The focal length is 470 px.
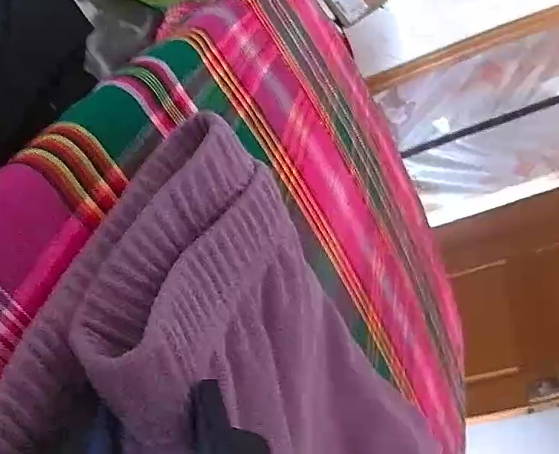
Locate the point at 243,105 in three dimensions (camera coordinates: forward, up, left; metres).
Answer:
(0.285, 0.075, 0.020)

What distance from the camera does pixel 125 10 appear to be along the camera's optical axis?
42.1 centimetres

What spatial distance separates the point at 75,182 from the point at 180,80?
102mm

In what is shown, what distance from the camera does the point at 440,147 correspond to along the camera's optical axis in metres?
1.919

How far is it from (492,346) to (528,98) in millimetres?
992

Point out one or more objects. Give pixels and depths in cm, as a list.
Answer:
- ribbed elastic waistband (181, 234): 14.3 cm

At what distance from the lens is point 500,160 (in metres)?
1.895

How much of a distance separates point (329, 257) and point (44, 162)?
22.5 cm

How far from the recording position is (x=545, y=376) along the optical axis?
1.211 m

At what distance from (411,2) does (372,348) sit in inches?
51.15

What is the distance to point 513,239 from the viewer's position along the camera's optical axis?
5.840ft

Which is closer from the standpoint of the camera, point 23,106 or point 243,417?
point 243,417

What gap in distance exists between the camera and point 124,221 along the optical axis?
0.147m

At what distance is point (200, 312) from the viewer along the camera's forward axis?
13.1 centimetres

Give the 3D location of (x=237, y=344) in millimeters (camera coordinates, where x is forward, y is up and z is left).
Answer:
(142, -36, 12)

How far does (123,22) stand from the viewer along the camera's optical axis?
1.356 ft

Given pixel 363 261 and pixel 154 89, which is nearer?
pixel 154 89

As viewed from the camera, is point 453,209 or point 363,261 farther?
point 453,209
